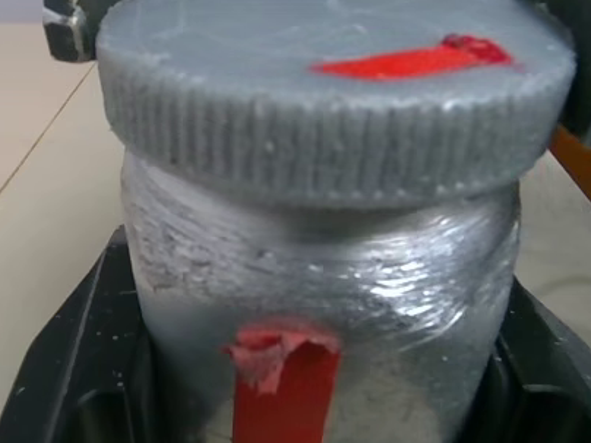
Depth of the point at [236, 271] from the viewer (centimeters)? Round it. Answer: ~5 cm
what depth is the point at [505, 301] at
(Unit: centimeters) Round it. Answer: ~7 cm
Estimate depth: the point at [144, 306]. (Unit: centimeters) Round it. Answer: ~6 cm
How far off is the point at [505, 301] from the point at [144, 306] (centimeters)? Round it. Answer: ~4 cm
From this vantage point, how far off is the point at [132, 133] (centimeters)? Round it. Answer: ~5 cm
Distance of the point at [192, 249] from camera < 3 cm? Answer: no
